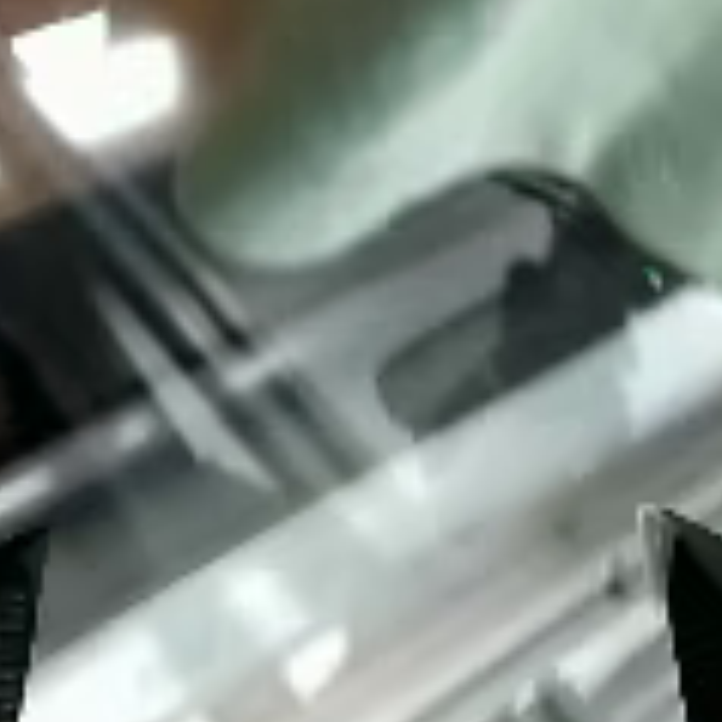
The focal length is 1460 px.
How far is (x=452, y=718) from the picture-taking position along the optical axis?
36.9 cm

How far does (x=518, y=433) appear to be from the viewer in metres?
0.29

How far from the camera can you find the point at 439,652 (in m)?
0.34

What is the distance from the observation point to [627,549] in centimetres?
37.1

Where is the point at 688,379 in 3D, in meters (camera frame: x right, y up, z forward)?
(0.073, -0.004, 0.327)

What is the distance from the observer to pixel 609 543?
1.185 feet

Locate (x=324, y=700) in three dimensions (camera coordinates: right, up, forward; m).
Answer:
(-0.008, -0.074, 0.318)

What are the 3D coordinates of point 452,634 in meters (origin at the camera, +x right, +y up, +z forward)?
(0.021, -0.063, 0.337)

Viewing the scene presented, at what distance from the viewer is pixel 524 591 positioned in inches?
13.67

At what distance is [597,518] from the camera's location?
34.7 cm

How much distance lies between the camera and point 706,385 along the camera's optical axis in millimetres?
336

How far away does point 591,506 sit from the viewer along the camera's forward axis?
0.34m
